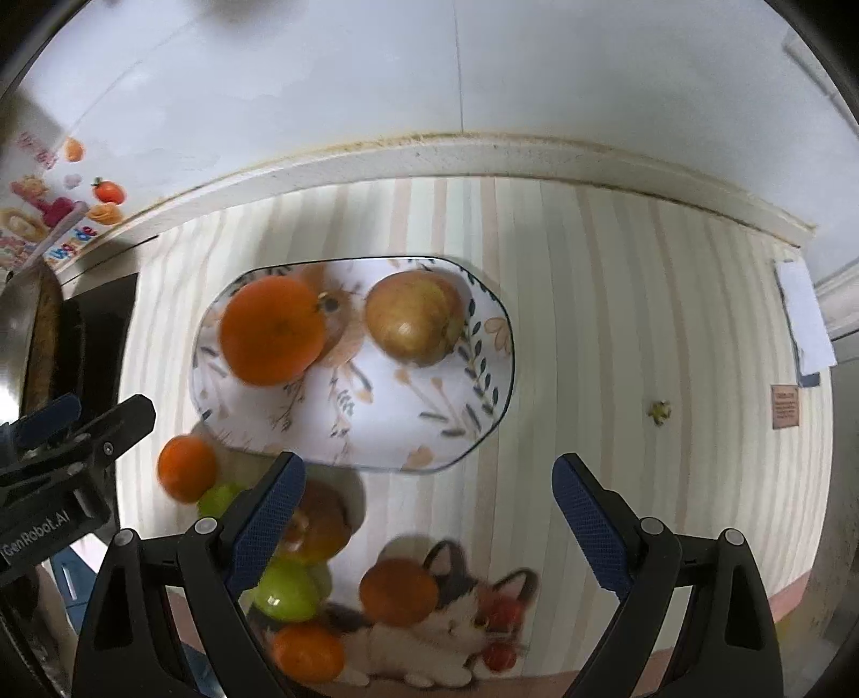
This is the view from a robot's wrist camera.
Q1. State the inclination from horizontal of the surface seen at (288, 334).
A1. ~38 degrees

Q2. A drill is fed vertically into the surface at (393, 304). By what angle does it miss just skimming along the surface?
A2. ~73 degrees

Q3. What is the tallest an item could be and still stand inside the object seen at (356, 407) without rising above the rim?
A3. ~21 mm

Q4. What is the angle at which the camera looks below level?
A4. ~75 degrees

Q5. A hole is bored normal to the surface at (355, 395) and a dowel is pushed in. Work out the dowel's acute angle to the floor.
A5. ~89 degrees

